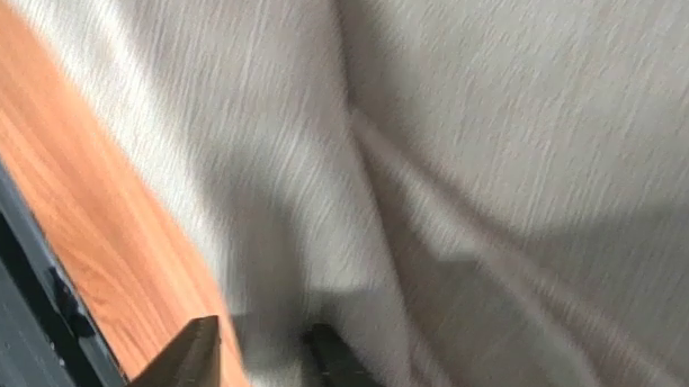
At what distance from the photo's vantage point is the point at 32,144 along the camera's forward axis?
210 mm

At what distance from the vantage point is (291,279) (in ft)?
0.448

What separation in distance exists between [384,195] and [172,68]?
4.6 cm

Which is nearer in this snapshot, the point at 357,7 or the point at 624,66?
the point at 624,66

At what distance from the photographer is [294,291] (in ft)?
0.450

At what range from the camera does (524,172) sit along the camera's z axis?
0.121 meters

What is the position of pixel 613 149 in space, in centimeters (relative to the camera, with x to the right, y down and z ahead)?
(3.9, -0.6, 11.2)

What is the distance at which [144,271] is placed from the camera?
0.667 ft

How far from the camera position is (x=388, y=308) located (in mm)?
136

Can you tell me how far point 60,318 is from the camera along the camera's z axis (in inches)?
10.48

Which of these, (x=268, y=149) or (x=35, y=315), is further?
(x=35, y=315)

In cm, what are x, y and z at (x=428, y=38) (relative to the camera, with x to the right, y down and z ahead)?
(1.3, -2.5, 12.2)

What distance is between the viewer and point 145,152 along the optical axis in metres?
0.145

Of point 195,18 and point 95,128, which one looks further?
point 95,128

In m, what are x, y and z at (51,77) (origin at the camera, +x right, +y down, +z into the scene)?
(-0.079, -0.031, 0.189)

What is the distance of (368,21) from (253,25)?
0.020 m

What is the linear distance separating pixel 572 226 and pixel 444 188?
0.023 meters

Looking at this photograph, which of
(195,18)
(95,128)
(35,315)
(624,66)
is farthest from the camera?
(35,315)

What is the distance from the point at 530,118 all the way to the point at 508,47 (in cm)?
1.1

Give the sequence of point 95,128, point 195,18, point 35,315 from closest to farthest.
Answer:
point 195,18, point 95,128, point 35,315

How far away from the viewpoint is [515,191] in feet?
0.407
